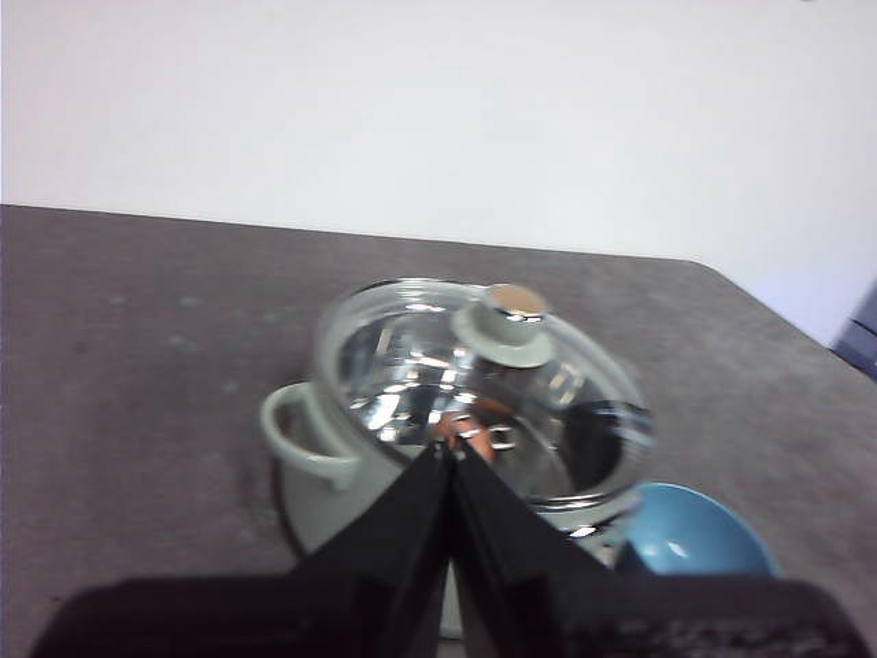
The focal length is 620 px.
Hand placement for shoving the steamer near (x=322, y=495) away from the gripper: left or right side of it, from the camera's view?
=> right
Suppose the picture is rotated 360 degrees. Which side of the gripper would the steamer near (x=322, y=495) then be on, right or left?
=> left
